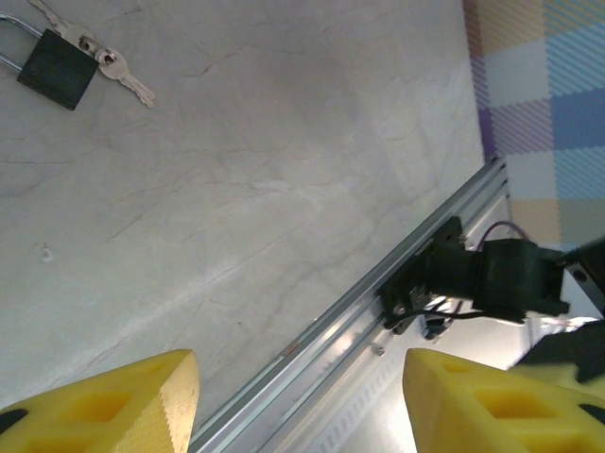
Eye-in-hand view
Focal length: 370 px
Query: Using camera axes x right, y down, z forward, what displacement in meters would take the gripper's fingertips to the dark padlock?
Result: [-0.127, -0.119, 0.102]
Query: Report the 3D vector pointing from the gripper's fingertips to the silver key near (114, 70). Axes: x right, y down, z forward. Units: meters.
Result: [-0.111, -0.131, 0.130]
